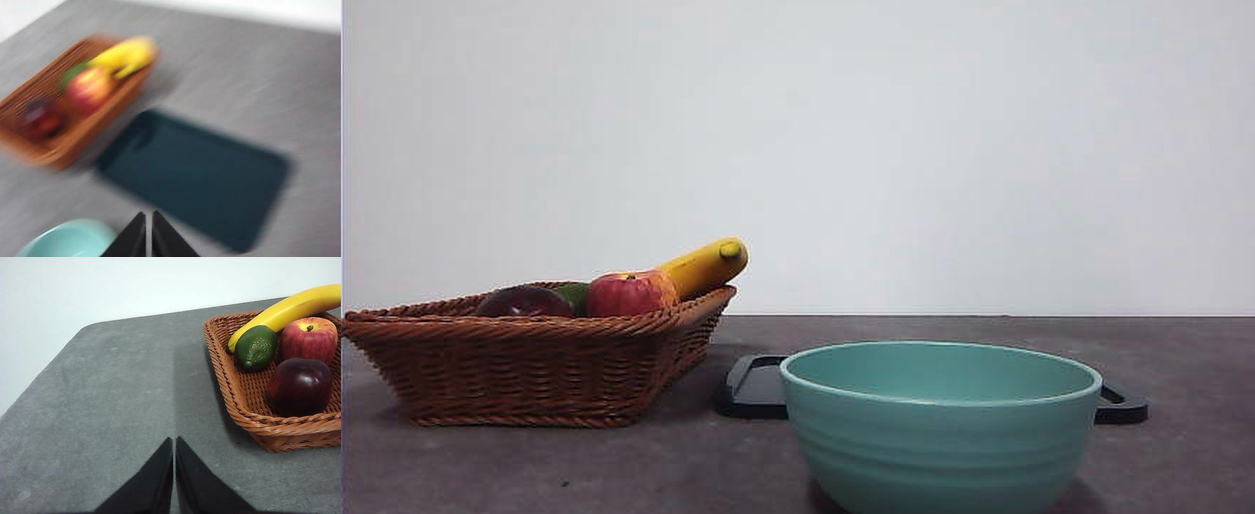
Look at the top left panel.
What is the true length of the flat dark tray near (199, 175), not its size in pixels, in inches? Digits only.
10.3
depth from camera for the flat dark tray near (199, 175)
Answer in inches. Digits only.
16.4
